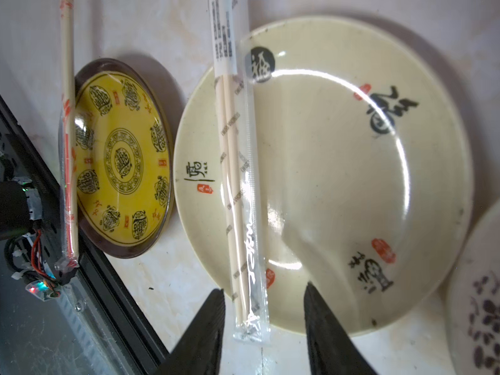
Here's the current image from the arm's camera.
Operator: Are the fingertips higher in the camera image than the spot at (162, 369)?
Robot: Yes
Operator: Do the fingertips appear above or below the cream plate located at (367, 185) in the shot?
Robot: Below
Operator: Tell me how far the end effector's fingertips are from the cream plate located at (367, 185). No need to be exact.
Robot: Roughly 7 cm
